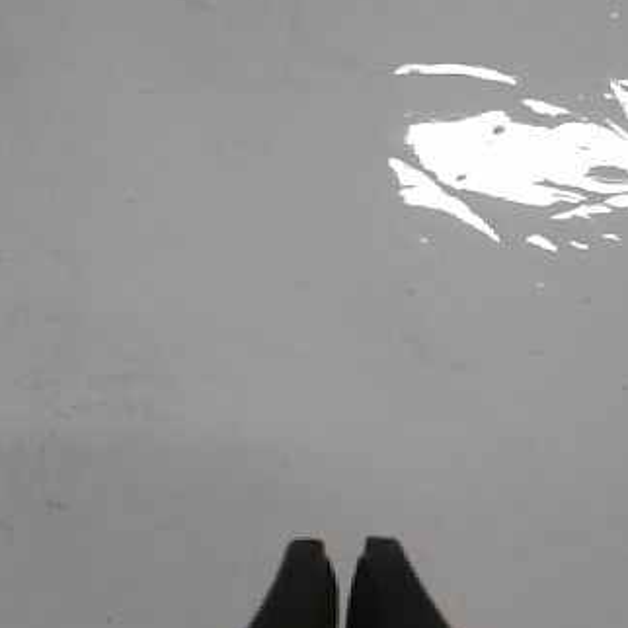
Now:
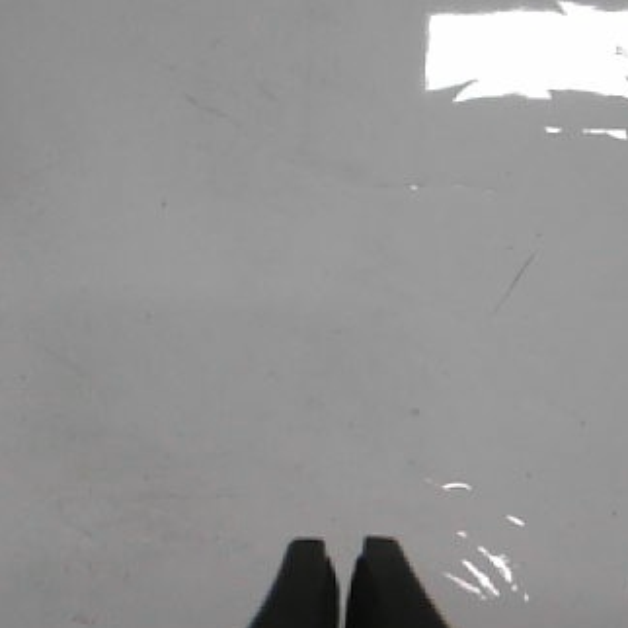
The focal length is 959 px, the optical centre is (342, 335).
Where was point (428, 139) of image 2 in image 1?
[422, 28]
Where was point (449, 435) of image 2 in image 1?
[446, 313]
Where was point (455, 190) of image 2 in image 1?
[450, 75]
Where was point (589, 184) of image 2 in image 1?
[585, 69]
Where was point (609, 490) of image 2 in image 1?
[614, 366]
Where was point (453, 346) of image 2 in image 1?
[449, 225]
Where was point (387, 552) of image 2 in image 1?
on the gripper
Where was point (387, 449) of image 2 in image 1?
[381, 328]
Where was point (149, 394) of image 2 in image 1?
[134, 275]
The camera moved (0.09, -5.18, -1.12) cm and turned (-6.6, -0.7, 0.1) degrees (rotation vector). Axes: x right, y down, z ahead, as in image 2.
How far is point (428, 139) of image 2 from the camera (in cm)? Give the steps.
In image 1: (422, 28)
Lens distortion: small
Without the rotation = (422, 28) rotated by (6.6, 0.7, -0.1) degrees = (437, -100)
Shift in y = -100 − 139 = -239 px
Pixels from centre = -100 − 335 = -435 px
Depth = (focal length × move down − pixels from centre × move ahead) / shift = (959 × (-5.18) − (-435) × (-1.12)) / (-239) = (-4967.62 − 487.2) / (-239) = -5454.82 / (-239) = 22.8 cm
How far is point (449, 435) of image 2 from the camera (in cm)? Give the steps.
In image 1: (446, 313)
Lens distortion: small
Without the rotation = (446, 313) rotated by (6.6, 0.7, -0.1) degrees = (459, 201)
Shift in y = 201 − 435 = -234 px
Pixels from centre = 201 − 335 = -134 px
Depth = (focal length × move down − pixels from centre × move ahead) / shift = (959 × (-5.18) − (-134) × (-1.12)) / (-234) = (-4967.62 − 150.08) / (-234) = -5117.7 / (-234) = 21.9 cm
